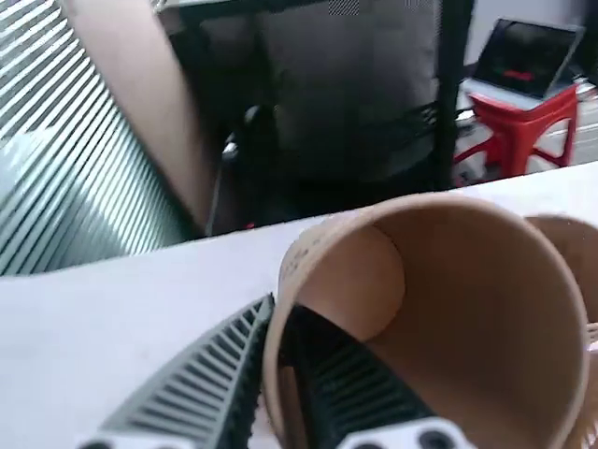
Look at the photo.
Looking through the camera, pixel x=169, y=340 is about 44.7 cm away.
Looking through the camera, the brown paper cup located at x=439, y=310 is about 17.0 cm away.
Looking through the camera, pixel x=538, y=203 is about 46.1 cm away.
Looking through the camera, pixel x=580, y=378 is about 11.6 cm away.
